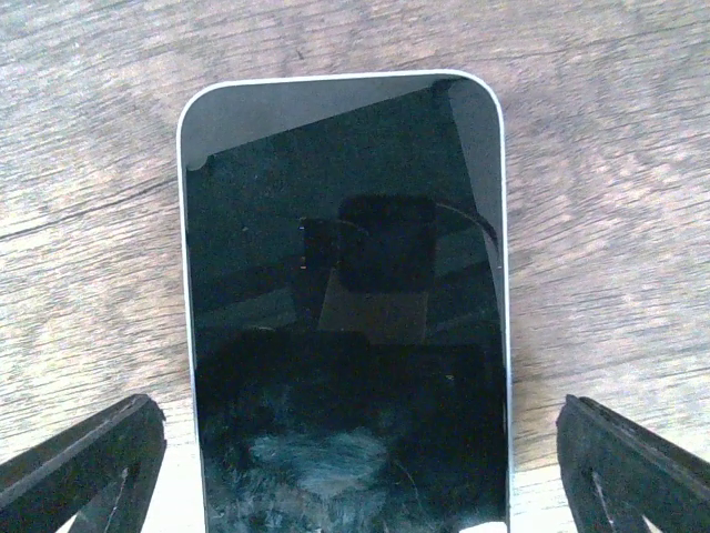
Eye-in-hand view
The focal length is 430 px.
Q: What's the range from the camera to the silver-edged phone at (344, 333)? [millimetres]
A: 97mm
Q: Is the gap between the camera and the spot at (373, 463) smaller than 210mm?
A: yep
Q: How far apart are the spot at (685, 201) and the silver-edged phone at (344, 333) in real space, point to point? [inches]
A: 3.3in
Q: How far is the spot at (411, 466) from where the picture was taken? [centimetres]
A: 9.8cm
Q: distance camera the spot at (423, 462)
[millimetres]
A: 98mm
